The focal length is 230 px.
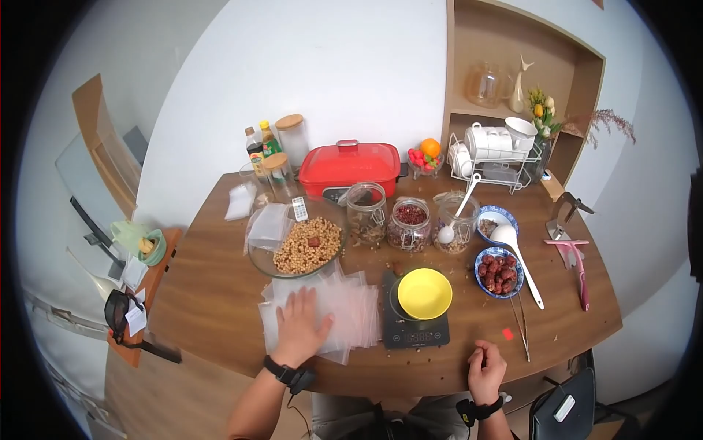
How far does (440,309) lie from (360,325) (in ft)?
0.582

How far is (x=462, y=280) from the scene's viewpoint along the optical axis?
51.9 centimetres

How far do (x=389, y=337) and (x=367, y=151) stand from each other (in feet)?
1.798

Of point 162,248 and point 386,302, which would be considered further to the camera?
point 162,248

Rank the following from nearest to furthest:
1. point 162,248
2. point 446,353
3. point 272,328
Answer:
point 446,353 → point 272,328 → point 162,248

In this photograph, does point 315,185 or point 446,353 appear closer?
point 446,353

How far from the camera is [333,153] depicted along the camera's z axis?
0.713m

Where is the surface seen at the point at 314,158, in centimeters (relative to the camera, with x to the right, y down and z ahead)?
(-15.9, -21.9, 72.3)

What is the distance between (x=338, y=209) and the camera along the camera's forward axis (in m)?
0.665

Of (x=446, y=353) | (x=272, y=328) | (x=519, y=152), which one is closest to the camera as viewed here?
(x=446, y=353)

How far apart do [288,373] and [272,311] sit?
18.6 centimetres

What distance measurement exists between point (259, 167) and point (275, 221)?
0.970ft

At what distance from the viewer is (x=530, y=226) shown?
0.608m

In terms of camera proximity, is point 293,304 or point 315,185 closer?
point 293,304

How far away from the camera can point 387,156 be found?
2.333ft

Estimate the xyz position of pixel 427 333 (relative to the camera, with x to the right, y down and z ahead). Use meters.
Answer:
(0.143, 0.235, 0.433)

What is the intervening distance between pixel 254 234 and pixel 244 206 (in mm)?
204

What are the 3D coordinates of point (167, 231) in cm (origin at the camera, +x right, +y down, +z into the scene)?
(-132.7, 4.9, 111.8)

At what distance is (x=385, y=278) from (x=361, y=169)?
31.9 cm

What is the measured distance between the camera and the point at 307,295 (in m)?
0.484

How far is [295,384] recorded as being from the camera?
0.342 m

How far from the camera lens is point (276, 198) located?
2.553 feet

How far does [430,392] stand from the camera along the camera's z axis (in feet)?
1.264
